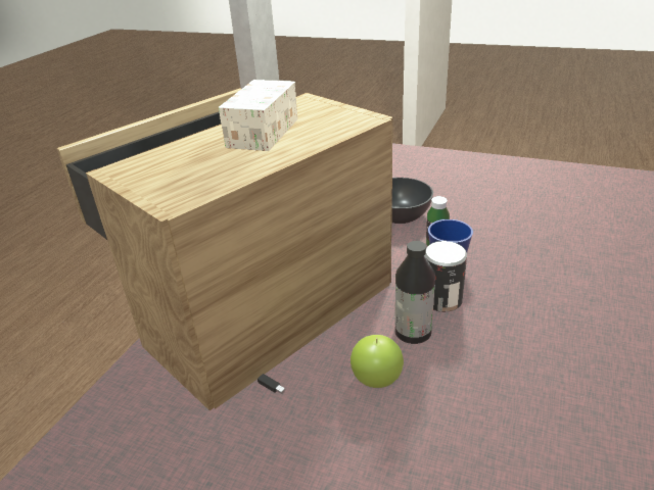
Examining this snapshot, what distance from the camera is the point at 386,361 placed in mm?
829

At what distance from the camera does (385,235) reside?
101.2 centimetres

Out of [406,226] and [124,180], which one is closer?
[124,180]

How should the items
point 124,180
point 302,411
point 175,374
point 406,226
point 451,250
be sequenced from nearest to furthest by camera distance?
point 124,180 → point 302,411 → point 175,374 → point 451,250 → point 406,226

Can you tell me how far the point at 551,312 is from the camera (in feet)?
3.26

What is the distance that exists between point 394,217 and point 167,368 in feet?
1.90

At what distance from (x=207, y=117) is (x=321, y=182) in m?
0.37

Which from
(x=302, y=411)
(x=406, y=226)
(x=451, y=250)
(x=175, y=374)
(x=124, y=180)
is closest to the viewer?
(x=124, y=180)

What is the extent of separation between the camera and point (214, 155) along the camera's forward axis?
820 millimetres

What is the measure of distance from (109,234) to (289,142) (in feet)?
0.99

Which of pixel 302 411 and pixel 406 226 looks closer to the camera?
pixel 302 411

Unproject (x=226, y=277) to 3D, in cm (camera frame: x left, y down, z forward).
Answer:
(13.9, 4.4, 76.9)

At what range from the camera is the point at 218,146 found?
84.8 cm

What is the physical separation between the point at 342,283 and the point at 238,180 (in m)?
0.31

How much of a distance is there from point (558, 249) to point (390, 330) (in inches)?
16.96

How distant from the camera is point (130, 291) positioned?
0.89 meters

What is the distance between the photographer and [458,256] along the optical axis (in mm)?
964

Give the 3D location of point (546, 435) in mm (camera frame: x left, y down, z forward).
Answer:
(-307, 267, 782)

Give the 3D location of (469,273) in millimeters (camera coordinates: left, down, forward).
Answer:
(-283, 56, 1105)

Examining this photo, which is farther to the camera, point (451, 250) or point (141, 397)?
point (451, 250)

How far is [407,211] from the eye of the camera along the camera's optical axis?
1211 millimetres

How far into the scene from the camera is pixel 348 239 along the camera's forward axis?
0.94 m

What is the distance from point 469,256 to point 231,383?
0.56 meters
